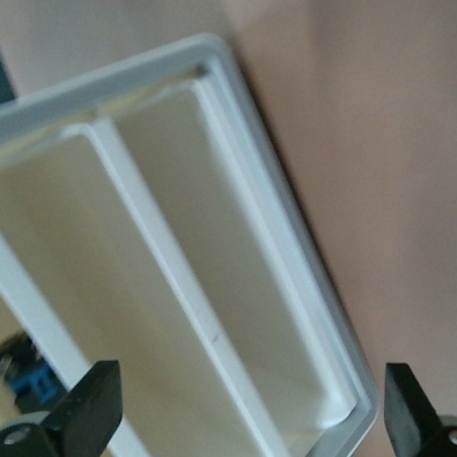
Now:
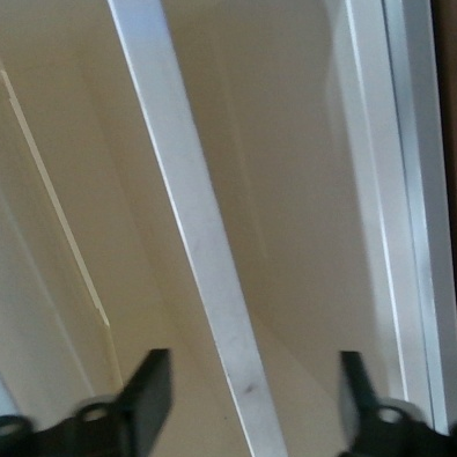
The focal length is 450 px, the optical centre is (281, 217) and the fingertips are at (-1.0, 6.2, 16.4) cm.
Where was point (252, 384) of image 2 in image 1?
[217, 335]
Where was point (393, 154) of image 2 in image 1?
[264, 190]
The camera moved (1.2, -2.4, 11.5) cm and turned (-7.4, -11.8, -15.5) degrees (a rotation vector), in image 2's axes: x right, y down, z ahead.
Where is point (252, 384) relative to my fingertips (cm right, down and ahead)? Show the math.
In image 1: (217, 335)
Lens distortion: small
Corrected for the turn = (217, 335) rotated by (7.4, 11.8, 15.5) degrees = (289, 266)
Parallax in y = 266 - 384 = -118 px
Pixels from centre = 266 - 217 = 49 px
Depth = (focal length · move down - pixels from centre · move ahead) / parallax = (450 · (-2.4) - 49 · 11.5) / (-118) = (-1080 - 563.5) / (-118) = -1643.5 / (-118) = 13.9 cm
Right of the camera = (x - centre x) · depth / focal length = (252 - 281) · 13.9 / 450 = -0.9 cm
Down from the camera = (y - centre y) · depth / focal length = (384 - 217) · 13.9 / 450 = 5.2 cm
Offset = (right, down, depth) - fingertips = (-0.9, 5.2, 13.9) - (-1.0, 6.2, 16.4) = (0.1, -1.0, -2.5) cm
Between the fingers? maybe
